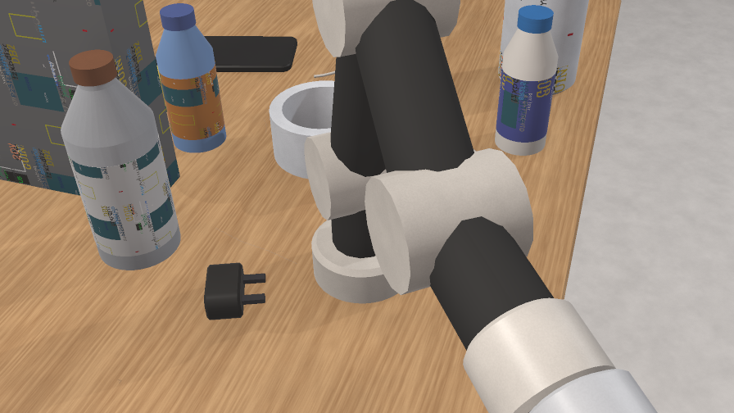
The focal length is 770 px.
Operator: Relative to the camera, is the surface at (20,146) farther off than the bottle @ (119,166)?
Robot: Yes.
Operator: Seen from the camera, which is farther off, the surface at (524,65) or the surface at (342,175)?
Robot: The surface at (524,65).
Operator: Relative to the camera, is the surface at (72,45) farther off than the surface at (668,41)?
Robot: No.
